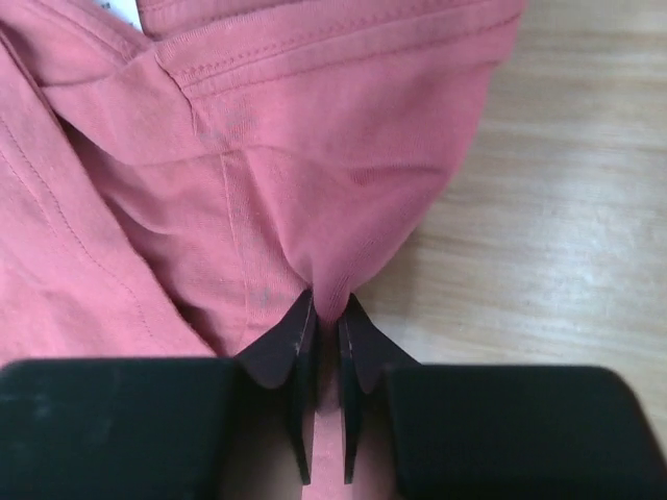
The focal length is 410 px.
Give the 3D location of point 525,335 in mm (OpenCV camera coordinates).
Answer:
(65, 29, 138)

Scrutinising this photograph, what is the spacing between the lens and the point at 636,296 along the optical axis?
0.408ft

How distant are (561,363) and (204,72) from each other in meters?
0.152

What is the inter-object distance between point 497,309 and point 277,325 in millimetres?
77

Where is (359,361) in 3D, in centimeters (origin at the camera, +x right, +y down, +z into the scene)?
(0.5, 2.2, 8.0)

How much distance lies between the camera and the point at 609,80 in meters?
0.108

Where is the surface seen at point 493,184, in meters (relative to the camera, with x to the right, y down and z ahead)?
(0.049, -0.020, 0.125)

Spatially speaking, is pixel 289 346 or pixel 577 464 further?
pixel 289 346

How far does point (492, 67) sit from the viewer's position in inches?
4.48

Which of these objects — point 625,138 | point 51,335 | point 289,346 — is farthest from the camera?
point 51,335

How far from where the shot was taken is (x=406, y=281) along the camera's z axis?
143 mm

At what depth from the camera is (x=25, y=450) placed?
3.0 cm

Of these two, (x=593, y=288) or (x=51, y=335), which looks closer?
(x=593, y=288)

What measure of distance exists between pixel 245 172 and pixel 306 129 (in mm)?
27

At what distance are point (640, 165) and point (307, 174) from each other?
0.096m

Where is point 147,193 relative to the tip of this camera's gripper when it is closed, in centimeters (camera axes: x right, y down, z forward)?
(-6.7, -3.9, 0.2)

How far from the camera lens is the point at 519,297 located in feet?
0.440

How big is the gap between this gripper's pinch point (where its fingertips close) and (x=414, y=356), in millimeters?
39

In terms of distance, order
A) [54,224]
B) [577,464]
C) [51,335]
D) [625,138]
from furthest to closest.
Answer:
1. [51,335]
2. [54,224]
3. [625,138]
4. [577,464]

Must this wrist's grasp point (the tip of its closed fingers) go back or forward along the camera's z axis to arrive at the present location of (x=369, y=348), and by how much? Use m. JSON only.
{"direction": "back", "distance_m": 0.060}

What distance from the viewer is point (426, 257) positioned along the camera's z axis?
13.8 centimetres

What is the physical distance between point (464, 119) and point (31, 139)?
15.5 centimetres

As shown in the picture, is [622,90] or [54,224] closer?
[622,90]

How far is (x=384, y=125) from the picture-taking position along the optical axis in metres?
0.123

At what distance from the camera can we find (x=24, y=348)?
0.199 meters

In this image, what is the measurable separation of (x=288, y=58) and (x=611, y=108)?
0.303 ft

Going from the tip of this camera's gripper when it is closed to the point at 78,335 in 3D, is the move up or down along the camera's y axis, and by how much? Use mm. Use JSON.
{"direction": "down", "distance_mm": 21}
